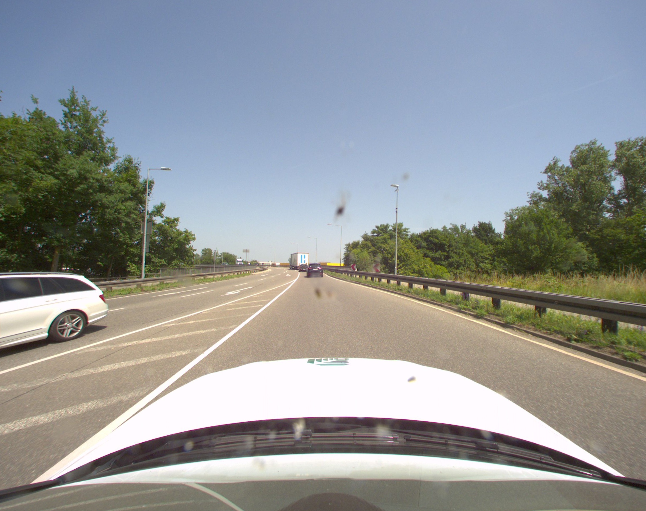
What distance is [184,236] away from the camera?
81.9 feet

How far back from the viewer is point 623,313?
4072 millimetres

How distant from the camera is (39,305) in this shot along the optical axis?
4898 mm

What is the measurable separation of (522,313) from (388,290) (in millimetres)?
7270

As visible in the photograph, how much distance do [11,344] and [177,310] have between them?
171 inches

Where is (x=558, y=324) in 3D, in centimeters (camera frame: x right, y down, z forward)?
(486, 140, 524)

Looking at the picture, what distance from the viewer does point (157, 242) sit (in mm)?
24195

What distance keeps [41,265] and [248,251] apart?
20.9 metres

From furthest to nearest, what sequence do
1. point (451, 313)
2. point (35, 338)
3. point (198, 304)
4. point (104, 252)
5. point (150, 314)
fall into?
point (104, 252), point (198, 304), point (150, 314), point (451, 313), point (35, 338)

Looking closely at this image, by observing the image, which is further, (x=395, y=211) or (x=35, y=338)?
(x=395, y=211)

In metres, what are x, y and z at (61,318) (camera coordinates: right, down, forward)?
(-5.28, 1.26, 5.21)

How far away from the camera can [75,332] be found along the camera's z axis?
5542mm

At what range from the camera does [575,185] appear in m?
45.7

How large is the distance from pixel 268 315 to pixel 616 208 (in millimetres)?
61450

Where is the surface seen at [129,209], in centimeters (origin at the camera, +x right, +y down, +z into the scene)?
(-1158, -272, 1554)

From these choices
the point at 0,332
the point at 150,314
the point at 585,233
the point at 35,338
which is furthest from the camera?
the point at 585,233

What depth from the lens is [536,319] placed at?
5670 mm

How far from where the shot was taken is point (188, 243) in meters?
25.4

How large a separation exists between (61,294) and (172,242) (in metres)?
23.6

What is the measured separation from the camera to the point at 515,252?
135ft

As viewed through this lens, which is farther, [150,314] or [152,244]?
[152,244]

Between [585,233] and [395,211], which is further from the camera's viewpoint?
[585,233]

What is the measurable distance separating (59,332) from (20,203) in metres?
9.59
